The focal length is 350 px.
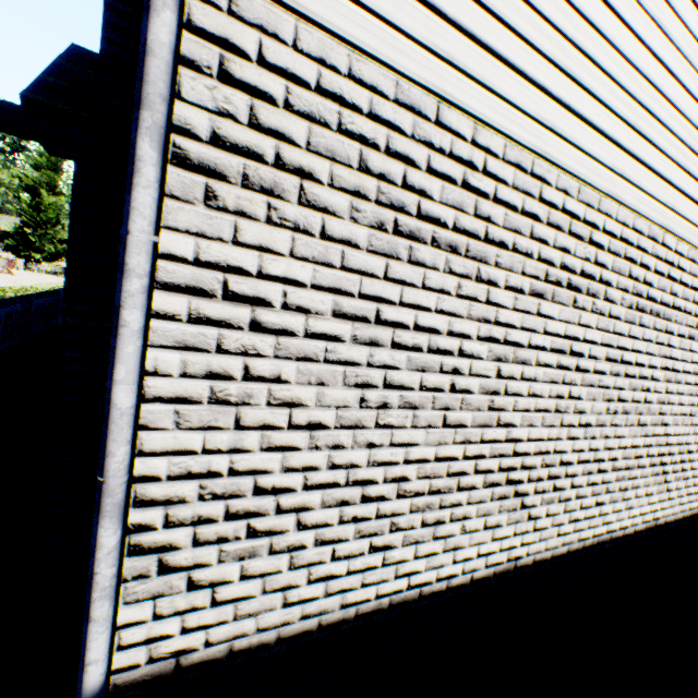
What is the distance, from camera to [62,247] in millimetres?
38531

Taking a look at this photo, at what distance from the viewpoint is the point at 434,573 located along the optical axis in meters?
2.47

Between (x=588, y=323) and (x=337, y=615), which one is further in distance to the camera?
(x=588, y=323)

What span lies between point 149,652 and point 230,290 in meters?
1.74

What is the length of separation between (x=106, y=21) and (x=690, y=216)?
5151 millimetres

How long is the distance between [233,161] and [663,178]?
3388mm

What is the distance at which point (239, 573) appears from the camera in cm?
178

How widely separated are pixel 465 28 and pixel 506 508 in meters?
3.08

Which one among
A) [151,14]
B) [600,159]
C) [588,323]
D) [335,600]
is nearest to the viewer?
[151,14]

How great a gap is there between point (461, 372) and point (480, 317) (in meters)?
0.36

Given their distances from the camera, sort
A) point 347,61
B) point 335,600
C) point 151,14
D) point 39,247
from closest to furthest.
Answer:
point 151,14, point 347,61, point 335,600, point 39,247

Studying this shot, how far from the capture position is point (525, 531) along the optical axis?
2.90 meters

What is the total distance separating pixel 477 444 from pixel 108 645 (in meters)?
2.27

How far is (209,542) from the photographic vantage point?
5.49 ft

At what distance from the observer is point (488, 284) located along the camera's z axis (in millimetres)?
2172

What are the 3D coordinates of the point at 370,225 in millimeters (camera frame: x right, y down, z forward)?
(106, -615, 1734)

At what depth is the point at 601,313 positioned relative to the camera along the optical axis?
2795 millimetres

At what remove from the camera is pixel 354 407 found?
1.90m

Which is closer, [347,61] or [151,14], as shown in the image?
[151,14]

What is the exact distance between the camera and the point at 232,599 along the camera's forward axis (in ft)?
5.86

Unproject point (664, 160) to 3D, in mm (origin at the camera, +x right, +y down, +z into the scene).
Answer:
(2520, -1501, 2785)

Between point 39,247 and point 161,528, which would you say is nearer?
point 161,528

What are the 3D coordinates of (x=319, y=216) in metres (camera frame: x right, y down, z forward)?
(-0.14, -0.61, 1.61)
